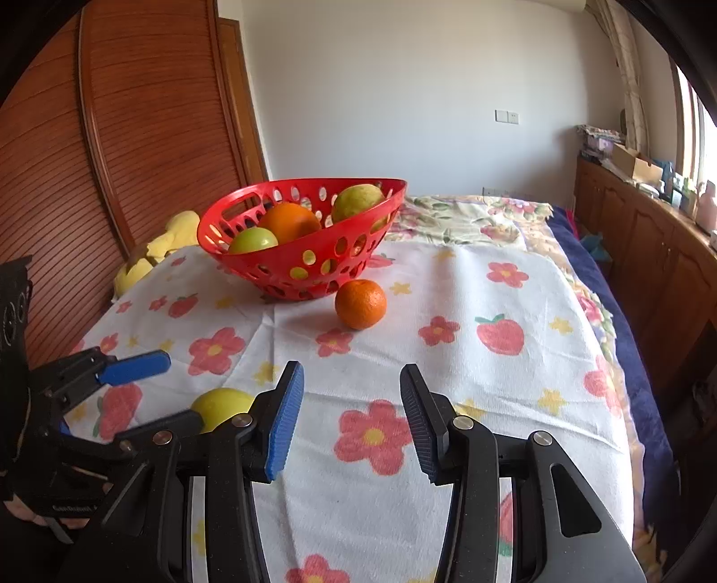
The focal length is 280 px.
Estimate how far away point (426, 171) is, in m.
1.83
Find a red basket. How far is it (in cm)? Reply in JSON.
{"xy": [307, 268], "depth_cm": 23.0}
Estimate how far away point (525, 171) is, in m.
1.55
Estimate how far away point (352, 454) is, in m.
0.16
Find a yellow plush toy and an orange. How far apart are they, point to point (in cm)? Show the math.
Yellow plush toy: at (183, 225), depth ≈ 68.0 cm
Orange: at (359, 302), depth ≈ 23.0 cm
Offset in the image plane ≈ 53.9 cm
Depth offset = 68.0 - 23.0 = 45.0 cm
Straight-line distance = √(offset in the image plane² + depth offset²) = √(53.9² + 45.0²) = 70.2 cm
